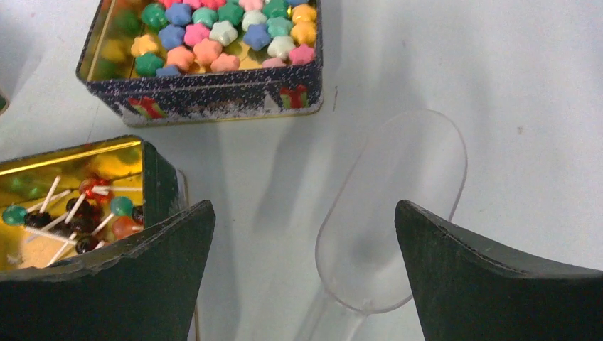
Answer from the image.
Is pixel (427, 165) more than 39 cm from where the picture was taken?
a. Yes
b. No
b
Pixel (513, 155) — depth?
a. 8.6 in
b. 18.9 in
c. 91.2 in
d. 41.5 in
a
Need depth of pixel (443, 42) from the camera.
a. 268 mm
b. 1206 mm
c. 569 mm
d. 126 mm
a
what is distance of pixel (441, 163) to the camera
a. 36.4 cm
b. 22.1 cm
b
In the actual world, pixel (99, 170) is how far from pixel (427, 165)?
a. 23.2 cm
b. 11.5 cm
a
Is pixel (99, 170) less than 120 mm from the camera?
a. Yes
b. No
b
